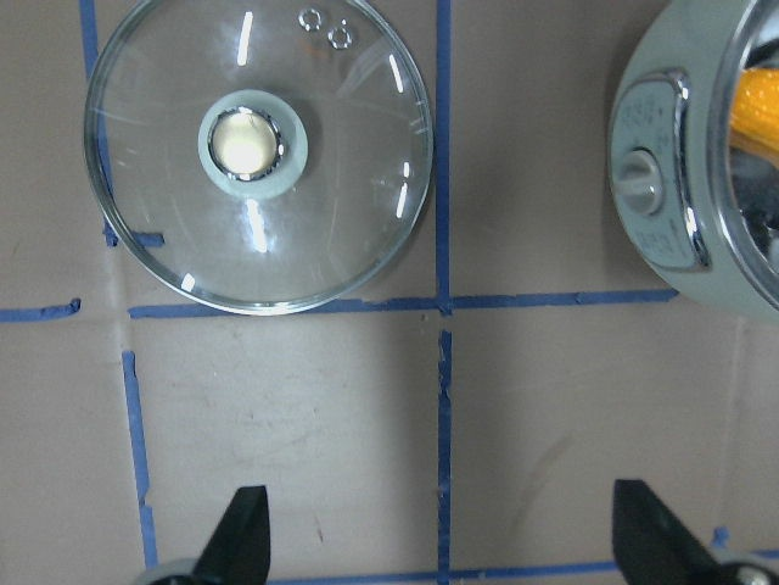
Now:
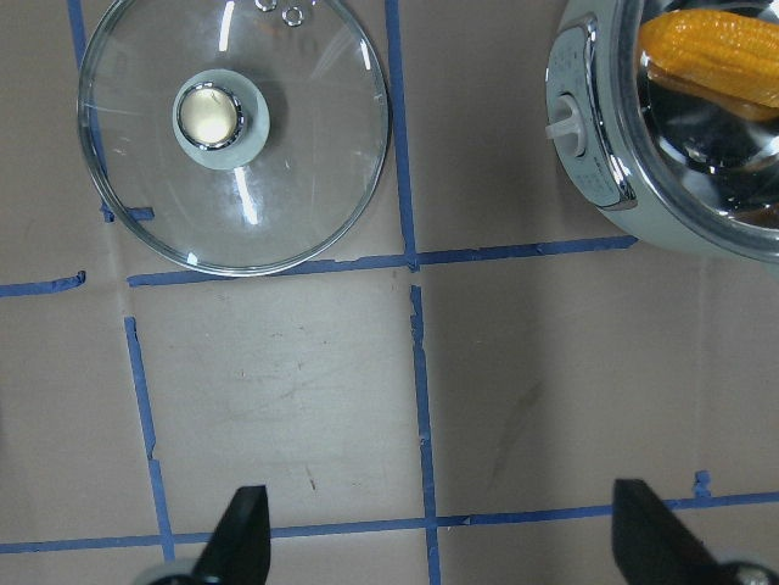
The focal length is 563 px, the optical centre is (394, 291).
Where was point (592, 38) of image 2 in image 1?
[683, 95]
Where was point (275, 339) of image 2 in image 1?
[291, 381]
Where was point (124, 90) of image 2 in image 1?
[138, 101]
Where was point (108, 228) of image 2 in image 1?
[110, 253]
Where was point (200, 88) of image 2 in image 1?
[236, 112]
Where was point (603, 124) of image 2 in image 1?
[688, 187]
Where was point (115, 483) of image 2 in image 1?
[100, 530]
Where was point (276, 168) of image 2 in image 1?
[307, 201]
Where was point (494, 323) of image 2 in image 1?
[526, 373]
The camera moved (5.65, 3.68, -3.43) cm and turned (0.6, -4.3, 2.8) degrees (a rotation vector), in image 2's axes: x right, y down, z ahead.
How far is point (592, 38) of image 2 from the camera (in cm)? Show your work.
Match in image 1: (683, 95)
Lens distortion: small
With the camera's turn undone = (683, 95) rotated by (-0.6, 4.3, -2.8) degrees = (727, 78)
Shift in x = 727 - 592 = 135 px
Pixels from centre = 727 - 394 = 333 px
Depth = (focal length × move right - pixels from centre × move ahead) / shift = (563 × 5.65 - 333 × (-3.43)) / 135 = (3180.95 - (-1142.19)) / 135 = 4323.14 / 135 = 32.0 cm
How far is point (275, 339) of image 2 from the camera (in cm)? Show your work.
Match in image 1: (291, 381)
Lens distortion: small
With the camera's turn undone = (291, 381) rotated by (-0.6, 4.3, -2.8) degrees = (339, 390)
Shift in x = 339 - 275 = 64 px
Pixels from centre = 339 - 394 = -55 px
Depth = (focal length × move right - pixels from centre × move ahead) / shift = (563 × 5.65 - (-55) × (-3.43)) / 64 = (3180.95 - 188.65) / 64 = 2992.3 / 64 = 46.8 cm
